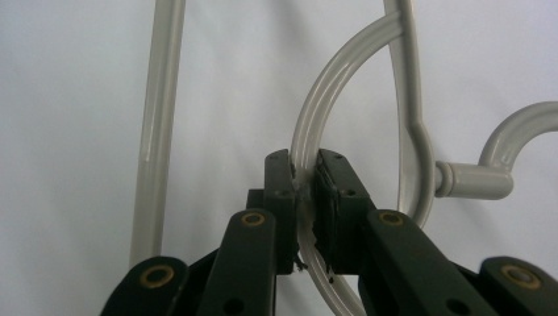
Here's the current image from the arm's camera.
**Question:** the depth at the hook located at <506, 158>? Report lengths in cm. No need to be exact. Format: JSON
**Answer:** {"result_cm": 9}

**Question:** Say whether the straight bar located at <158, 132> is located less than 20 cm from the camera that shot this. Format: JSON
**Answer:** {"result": true}

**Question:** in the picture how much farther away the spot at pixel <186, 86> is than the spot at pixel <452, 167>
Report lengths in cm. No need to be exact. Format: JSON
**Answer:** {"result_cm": 8}

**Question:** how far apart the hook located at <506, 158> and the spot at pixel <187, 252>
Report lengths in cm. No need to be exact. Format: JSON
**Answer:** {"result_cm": 14}

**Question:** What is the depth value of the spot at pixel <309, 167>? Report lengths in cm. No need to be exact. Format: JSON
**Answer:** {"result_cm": 9}

